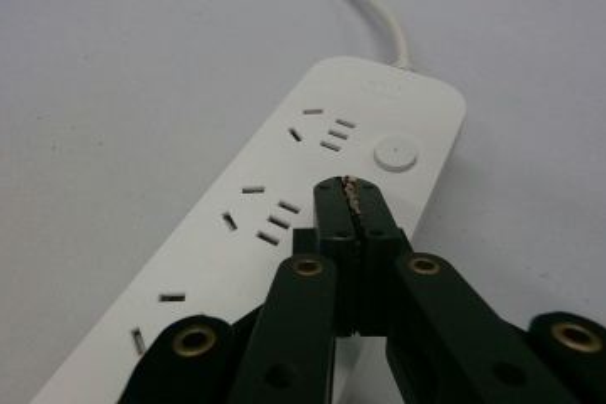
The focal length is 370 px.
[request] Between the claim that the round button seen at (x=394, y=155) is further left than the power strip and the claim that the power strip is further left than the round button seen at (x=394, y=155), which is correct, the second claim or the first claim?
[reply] the second claim
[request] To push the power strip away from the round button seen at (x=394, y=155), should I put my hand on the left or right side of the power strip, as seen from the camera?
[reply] right
